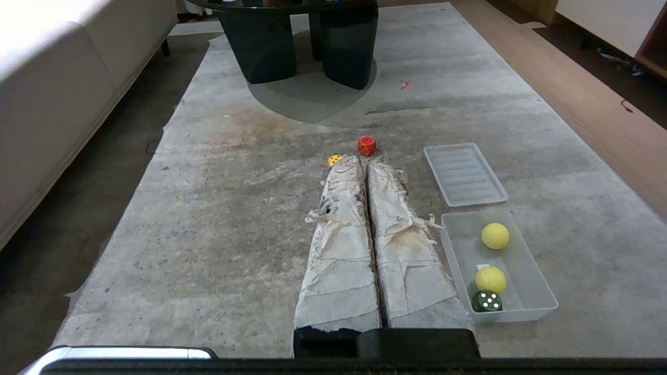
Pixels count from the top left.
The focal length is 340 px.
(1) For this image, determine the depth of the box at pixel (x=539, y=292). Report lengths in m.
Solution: 0.72 m
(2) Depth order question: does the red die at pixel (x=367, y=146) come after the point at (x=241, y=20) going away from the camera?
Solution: no
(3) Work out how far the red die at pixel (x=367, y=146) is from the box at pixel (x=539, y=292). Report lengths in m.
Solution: 0.64 m
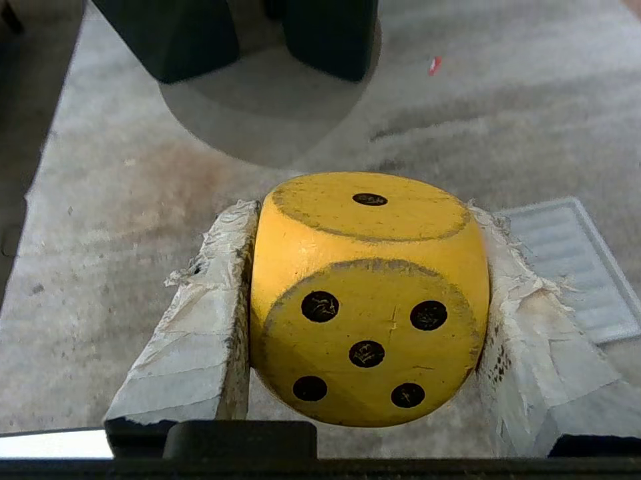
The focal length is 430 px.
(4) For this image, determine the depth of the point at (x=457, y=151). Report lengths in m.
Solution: 0.91 m
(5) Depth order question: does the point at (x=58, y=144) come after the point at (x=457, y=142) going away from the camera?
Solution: yes
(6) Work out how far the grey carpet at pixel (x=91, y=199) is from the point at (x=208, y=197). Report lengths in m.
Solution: 0.28 m
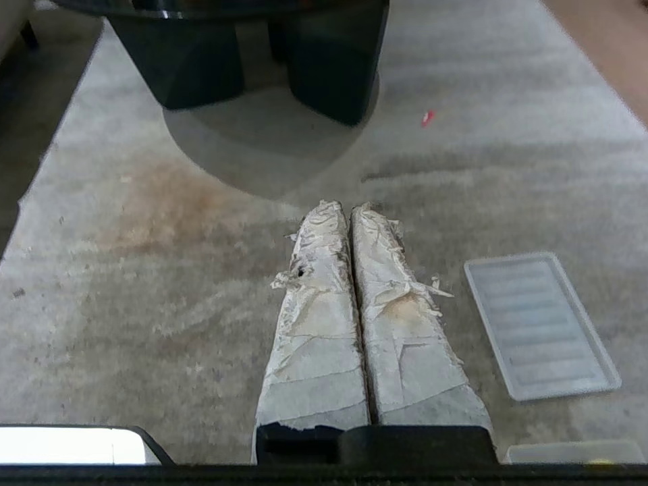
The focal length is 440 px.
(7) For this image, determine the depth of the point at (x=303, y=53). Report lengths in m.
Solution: 1.05 m
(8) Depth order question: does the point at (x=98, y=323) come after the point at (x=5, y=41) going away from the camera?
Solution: no
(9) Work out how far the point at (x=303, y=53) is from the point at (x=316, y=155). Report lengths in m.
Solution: 0.25 m
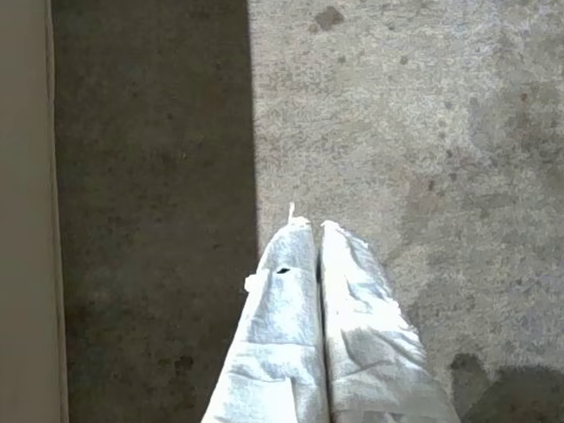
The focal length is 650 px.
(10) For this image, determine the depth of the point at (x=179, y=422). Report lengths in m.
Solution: 0.56 m
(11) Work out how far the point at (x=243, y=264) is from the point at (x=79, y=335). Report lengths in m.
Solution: 0.16 m
